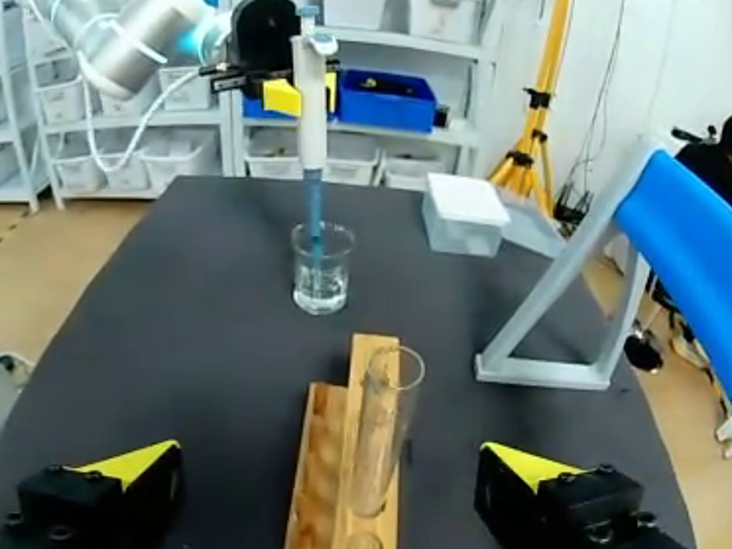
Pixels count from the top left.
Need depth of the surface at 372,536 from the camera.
19 cm

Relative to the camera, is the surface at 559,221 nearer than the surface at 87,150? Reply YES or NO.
NO

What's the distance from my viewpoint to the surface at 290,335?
42 cm

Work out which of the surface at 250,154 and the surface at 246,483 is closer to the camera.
the surface at 246,483

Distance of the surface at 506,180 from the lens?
184 cm

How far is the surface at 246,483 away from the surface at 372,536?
14 cm

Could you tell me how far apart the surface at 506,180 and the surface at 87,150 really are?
227 cm

